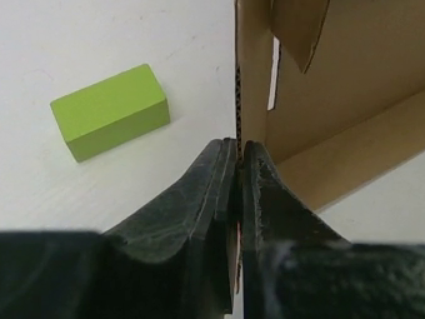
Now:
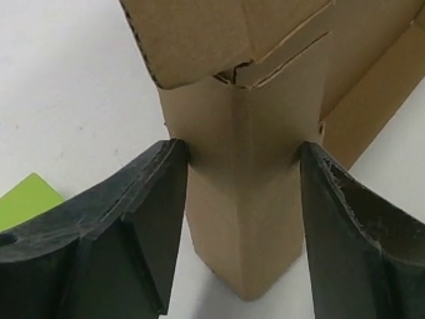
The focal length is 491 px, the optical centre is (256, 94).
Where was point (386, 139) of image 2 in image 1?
out of view
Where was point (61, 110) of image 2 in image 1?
[182, 16]
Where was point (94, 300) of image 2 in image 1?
on the gripper
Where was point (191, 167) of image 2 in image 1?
moved
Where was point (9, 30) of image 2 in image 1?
out of view
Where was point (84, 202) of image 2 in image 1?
on the gripper
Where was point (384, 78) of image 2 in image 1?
out of view
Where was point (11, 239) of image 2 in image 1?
on the gripper
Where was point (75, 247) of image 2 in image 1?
on the gripper
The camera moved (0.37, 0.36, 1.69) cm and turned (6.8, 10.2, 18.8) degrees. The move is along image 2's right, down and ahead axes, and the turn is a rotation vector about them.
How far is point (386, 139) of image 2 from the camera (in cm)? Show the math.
Match in image 1: out of view, so can't triangulate
Estimated depth ≈ 25.8 cm
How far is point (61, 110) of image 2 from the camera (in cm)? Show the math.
Match in image 1: (182, 16)
Lens distortion: small
With the camera's turn undone = (182, 16) rotated by (-6.8, -10.2, -18.8) degrees = (79, 115)
Shift in x = 79 - 61 = 18 px
Pixels from centre = 79 - 256 = -177 px
Depth = (focal length × move right - pixels from centre × move ahead) / shift = (491 × 0.37 - (-177) × 1.69) / 18 = (181.67 - (-299.13)) / 18 = 480.8 / 18 = 26.7 cm
